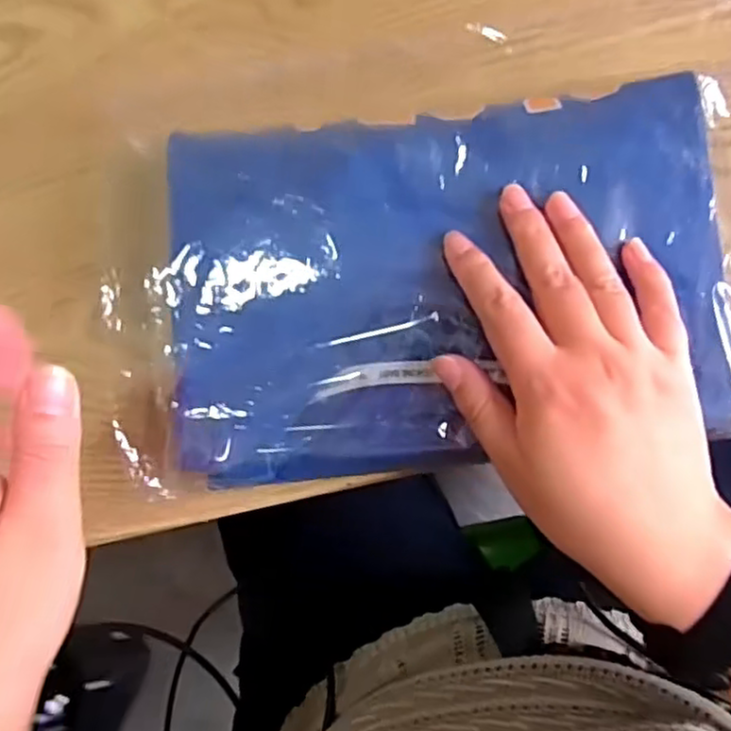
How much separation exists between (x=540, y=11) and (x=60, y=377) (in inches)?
11.56

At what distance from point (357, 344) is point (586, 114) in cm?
14.5

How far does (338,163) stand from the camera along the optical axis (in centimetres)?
31.3

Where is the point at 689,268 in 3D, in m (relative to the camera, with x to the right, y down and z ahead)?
(0.138, -0.040, 0.283)

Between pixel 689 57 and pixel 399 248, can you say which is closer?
pixel 399 248

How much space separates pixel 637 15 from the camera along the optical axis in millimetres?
349

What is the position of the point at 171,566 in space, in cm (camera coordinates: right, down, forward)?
(-28.5, 30.3, 104.7)

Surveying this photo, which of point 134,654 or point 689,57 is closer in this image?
point 134,654

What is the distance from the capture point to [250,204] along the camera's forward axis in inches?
12.42

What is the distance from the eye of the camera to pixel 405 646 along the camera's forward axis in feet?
1.412

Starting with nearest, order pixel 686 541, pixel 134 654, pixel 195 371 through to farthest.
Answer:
pixel 686 541, pixel 134 654, pixel 195 371

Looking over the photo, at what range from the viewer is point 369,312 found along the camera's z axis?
305mm

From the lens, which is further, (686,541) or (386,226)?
(386,226)

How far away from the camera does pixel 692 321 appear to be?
0.287 metres

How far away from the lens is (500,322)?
0.886 feet

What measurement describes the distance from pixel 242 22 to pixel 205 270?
155mm

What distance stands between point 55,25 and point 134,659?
0.329 meters

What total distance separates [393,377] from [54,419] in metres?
0.135

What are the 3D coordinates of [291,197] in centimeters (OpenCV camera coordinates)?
(-3.1, -7.3, 31.3)

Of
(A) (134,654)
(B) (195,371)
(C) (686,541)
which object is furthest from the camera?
(B) (195,371)

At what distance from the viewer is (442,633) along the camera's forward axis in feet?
1.401

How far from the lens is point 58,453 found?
23.6 centimetres

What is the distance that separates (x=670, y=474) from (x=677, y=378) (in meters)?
0.043
